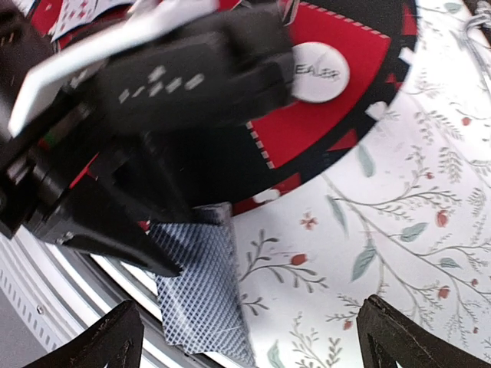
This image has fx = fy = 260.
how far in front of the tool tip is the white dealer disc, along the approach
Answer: approximately 11.8 centimeters
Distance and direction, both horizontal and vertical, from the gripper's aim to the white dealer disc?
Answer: right: 5.0 centimeters / up: 8.6 centimeters
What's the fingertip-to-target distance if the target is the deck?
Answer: approximately 6.3 centimeters
